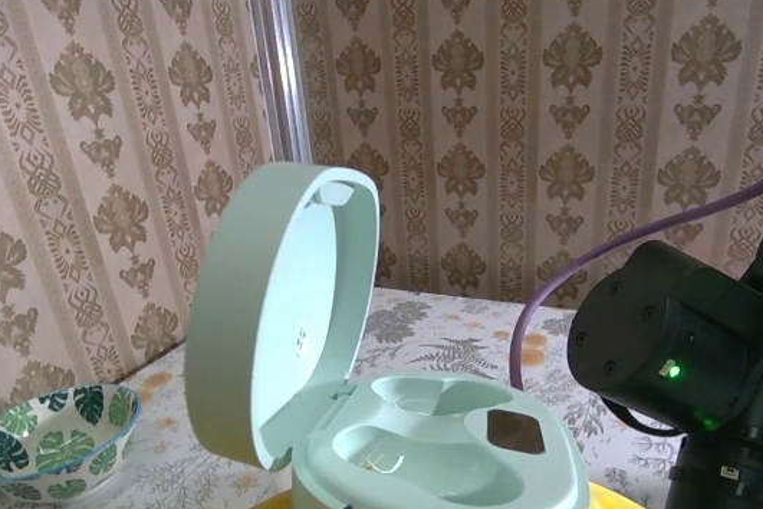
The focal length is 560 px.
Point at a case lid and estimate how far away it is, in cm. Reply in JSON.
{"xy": [280, 317], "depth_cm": 10.1}
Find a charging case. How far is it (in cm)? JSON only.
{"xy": [450, 503], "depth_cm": 6.2}
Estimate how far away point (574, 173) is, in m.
0.696
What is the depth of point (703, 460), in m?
0.255
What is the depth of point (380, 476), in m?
0.066
